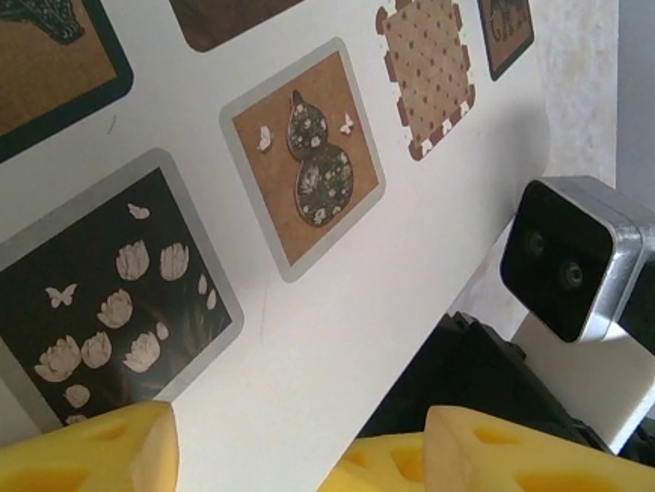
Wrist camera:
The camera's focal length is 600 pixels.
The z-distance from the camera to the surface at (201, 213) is 101 millimeters.
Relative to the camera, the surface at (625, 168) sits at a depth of 644 millimeters.
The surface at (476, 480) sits 71 millimeters from the camera.
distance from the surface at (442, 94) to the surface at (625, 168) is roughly 566 millimeters
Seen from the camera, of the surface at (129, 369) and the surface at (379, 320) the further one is the surface at (379, 320).
